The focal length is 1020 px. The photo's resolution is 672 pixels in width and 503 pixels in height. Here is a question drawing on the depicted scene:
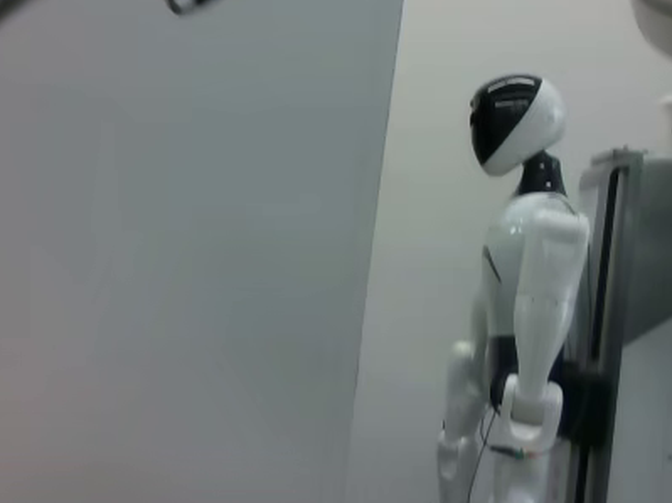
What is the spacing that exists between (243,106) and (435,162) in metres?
1.856

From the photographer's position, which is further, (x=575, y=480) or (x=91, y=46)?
(x=575, y=480)

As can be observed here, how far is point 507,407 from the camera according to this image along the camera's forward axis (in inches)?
74.56

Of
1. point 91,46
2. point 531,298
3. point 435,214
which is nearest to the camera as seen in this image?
point 91,46

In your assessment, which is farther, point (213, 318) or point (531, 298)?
point (531, 298)

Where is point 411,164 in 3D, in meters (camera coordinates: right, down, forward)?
(0.193, -0.224, 2.615)

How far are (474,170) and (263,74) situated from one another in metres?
1.870

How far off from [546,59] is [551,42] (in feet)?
0.155

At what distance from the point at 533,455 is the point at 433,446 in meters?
0.777

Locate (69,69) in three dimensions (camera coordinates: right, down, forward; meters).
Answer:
(-0.208, -0.142, 0.789)

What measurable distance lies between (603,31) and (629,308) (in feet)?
3.197

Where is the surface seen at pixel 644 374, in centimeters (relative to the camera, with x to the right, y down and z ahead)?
(57.9, 23.1, 198.8)

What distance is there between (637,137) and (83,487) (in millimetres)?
2144

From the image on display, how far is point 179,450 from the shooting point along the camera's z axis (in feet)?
2.606

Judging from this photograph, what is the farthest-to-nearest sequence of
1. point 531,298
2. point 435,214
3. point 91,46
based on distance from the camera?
point 435,214 > point 531,298 > point 91,46

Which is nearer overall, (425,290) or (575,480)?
(575,480)

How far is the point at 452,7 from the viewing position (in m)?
2.652

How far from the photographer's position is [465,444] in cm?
236.4

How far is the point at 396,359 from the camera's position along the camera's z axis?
8.592 ft

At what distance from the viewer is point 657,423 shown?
199.2 centimetres

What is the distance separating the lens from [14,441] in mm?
793

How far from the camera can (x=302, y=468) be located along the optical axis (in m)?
0.796

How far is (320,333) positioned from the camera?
795mm
